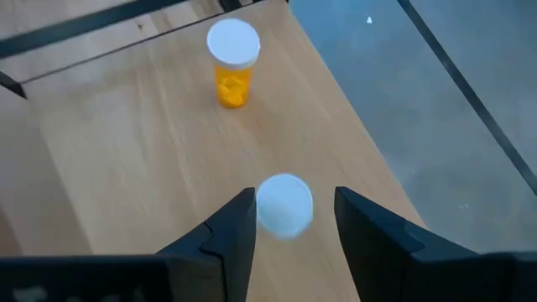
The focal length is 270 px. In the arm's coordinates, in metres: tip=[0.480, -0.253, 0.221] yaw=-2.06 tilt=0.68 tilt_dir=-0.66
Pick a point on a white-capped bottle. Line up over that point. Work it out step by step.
White-capped bottle: pixel (285, 205)
Where the gripper would land: (295, 201)
Gap right in the image: about -0.004 m
Gap up in the image: about -0.002 m
Image right, in the arm's axes = (cos(yaw), sin(yaw)) = (cos(-2.06), sin(-2.06)) = (-0.470, -0.883)
Image up, in the arm's axes = (-sin(yaw), cos(yaw)) = (0.883, -0.470)
Move = gap right * image right + gap up * image up = -0.004 * (-0.470, -0.883) + (-0.002) * (0.883, -0.470) = (0.000, 0.004) m
Goal = tip + move = (0.480, -0.253) + (0.000, 0.004) = (0.480, -0.249) m
Length of the move = sqrt(0.000^2 + 0.004^2) = 0.004 m
Lined up already (within 0.02 m)? 0.004 < 0.02, so yes
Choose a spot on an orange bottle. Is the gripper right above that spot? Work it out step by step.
Orange bottle: pixel (232, 73)
Where the gripper would land: (295, 201)
Gap right in the image: about -0.030 m
Gap up in the image: about 0.071 m
Image right, in the arm's axes = (cos(yaw), sin(yaw)) = (cos(-2.06), sin(-2.06)) = (-0.470, -0.883)
Image up, in the arm's axes = (-sin(yaw), cos(yaw)) = (0.883, -0.470)
Move = gap right * image right + gap up * image up = -0.030 * (-0.470, -0.883) + 0.071 * (0.883, -0.470) = (0.077, -0.007) m
Goal = tip + move = (0.480, -0.253) + (0.077, -0.007) = (0.557, -0.260) m
Length of the move = sqrt(0.077^2 + (-0.007)^2) = 0.077 m
Lined up (within 0.02 m)? 0.077 >= 0.02, so no
